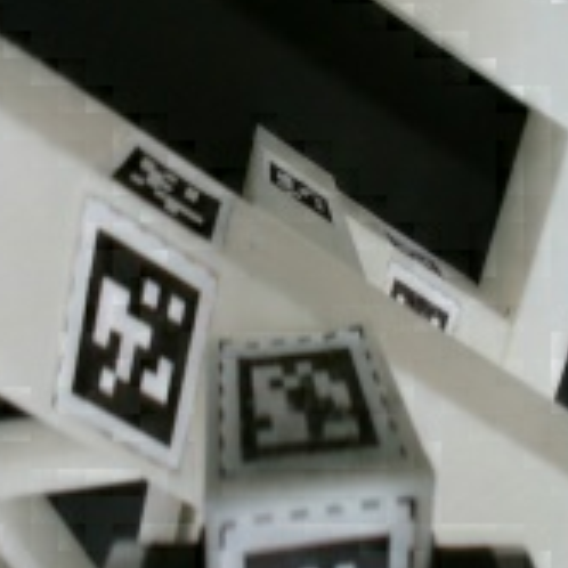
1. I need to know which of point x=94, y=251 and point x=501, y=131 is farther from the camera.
Point x=501, y=131
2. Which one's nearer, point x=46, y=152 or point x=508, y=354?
Point x=46, y=152
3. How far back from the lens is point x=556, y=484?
12.8 centimetres
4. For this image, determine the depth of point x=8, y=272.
11.5 centimetres
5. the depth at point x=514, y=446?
12.7 centimetres
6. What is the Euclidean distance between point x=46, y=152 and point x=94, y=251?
1.5 centimetres
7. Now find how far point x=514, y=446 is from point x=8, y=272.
11.5 centimetres
